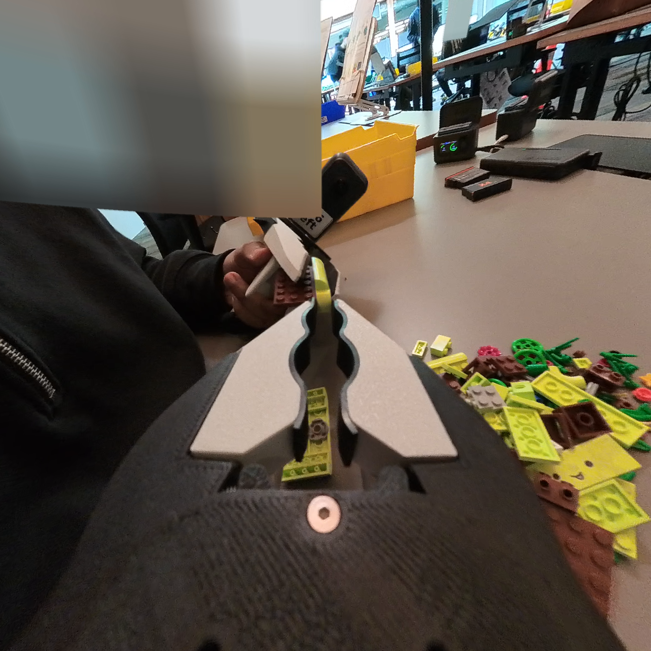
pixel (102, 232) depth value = 24.2 centimetres
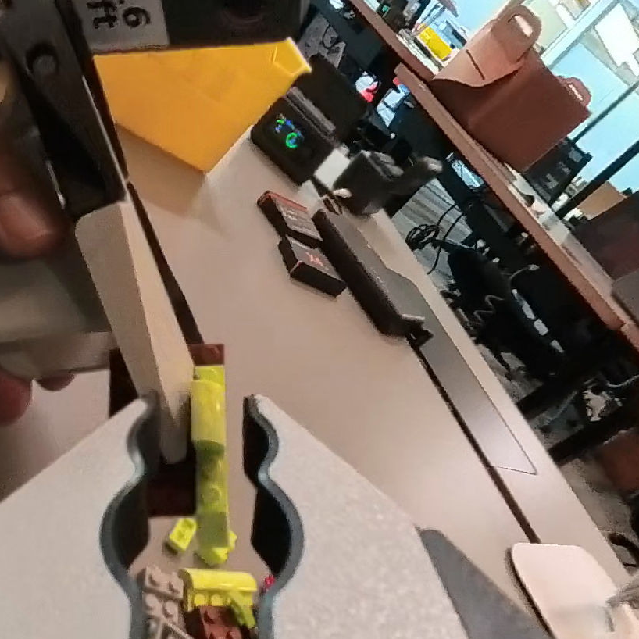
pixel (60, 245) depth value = 16.4 centimetres
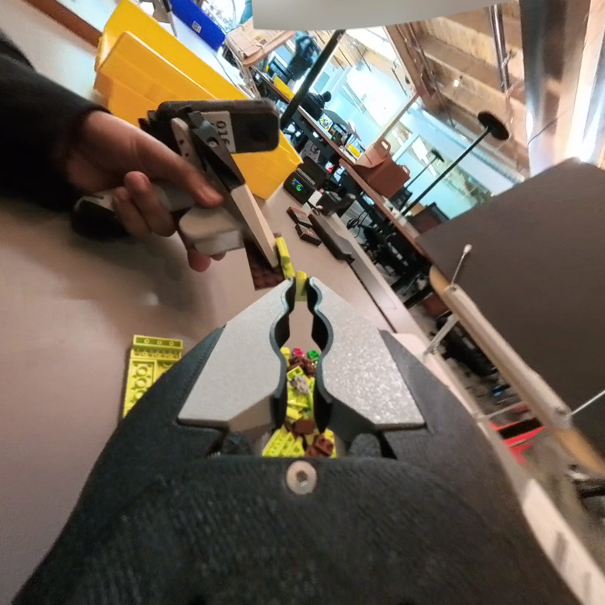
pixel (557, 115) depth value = 317.4 centimetres
